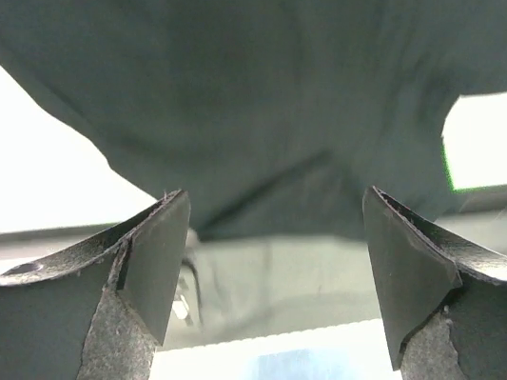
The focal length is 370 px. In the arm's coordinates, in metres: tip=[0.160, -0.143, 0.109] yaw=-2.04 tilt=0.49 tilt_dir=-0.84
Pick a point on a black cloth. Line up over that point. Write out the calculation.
Black cloth: pixel (229, 56)
Spot straight below the gripper: (246, 118)
Gap right in the picture ≈ -0.009 m
Gap up in the picture ≈ 0.039 m
Picture right, in the arm's axes = (cos(yaw), sin(yaw)) = (cos(-2.04), sin(-2.04)) = (-0.452, -0.892)
Picture up, in the arm's axes = (-sin(yaw), cos(yaw)) = (0.892, -0.452)
Move = gap right × picture right + gap up × picture up = -0.009 × (-0.452, -0.892) + 0.039 × (0.892, -0.452) = (0.039, -0.010) m
Goal = tip + move = (0.160, -0.143) + (0.039, -0.010) = (0.199, -0.153) m
Length of the move = √(0.039² + (-0.010)²) = 0.040 m
Lined up to begin with (within 0.02 m)? 0.040 ≥ 0.02, so no
